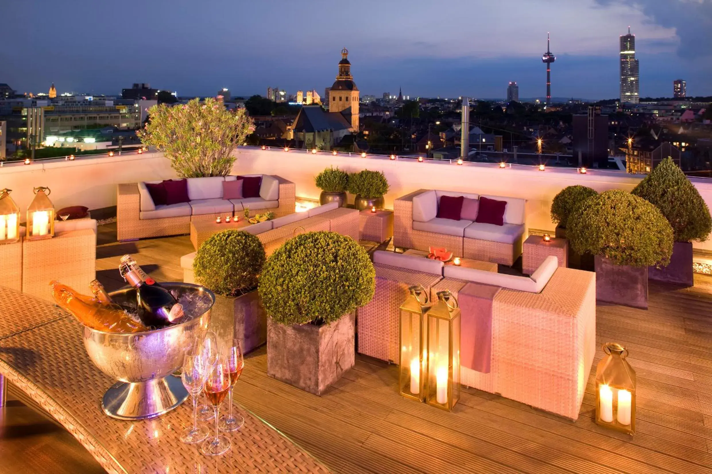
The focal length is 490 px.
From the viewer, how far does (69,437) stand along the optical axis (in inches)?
78.4

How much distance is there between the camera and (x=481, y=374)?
9.55 ft

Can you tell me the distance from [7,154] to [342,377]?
6751 millimetres

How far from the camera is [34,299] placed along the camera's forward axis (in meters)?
1.95

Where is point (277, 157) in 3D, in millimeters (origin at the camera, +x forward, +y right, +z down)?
(8688, -1410, -1423)

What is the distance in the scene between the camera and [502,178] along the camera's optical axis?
6.68 meters

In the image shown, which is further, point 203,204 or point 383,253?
point 203,204

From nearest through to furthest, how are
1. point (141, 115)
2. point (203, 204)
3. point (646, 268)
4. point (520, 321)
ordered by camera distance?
point (520, 321), point (646, 268), point (203, 204), point (141, 115)

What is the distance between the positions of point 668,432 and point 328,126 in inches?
1716

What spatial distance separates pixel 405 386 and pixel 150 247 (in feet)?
14.4

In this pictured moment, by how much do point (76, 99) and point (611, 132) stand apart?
30013mm

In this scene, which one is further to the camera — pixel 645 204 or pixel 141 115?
pixel 141 115

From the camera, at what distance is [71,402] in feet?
4.20

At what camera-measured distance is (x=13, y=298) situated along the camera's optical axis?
195cm

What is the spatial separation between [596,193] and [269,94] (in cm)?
5574

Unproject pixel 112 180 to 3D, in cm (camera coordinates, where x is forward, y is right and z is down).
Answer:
(780, -391, -90)

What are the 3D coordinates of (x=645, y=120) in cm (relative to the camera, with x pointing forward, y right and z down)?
(832, 496, -200)

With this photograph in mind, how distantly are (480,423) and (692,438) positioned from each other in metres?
1.07

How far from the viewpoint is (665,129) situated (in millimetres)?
7094

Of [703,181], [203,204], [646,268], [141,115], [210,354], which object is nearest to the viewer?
[210,354]

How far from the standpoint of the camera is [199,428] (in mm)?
1206

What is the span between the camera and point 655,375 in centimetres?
312

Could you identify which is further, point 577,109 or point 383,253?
point 577,109
